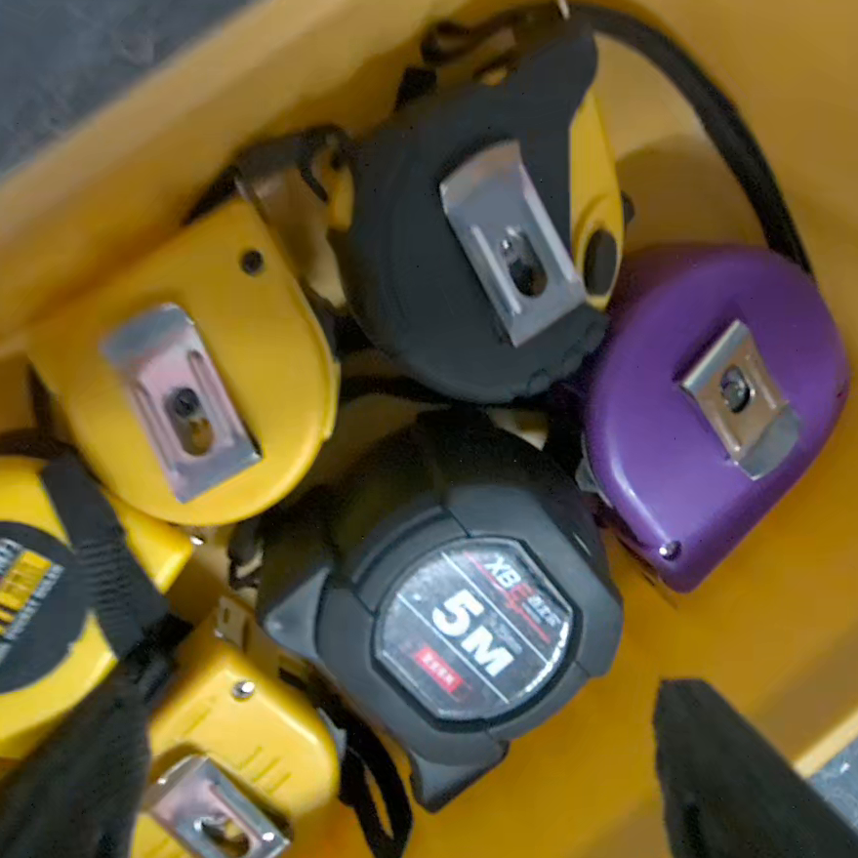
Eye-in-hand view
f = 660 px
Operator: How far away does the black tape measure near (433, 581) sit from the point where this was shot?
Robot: roughly 13.3 centimeters
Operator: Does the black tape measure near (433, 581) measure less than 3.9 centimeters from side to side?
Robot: no
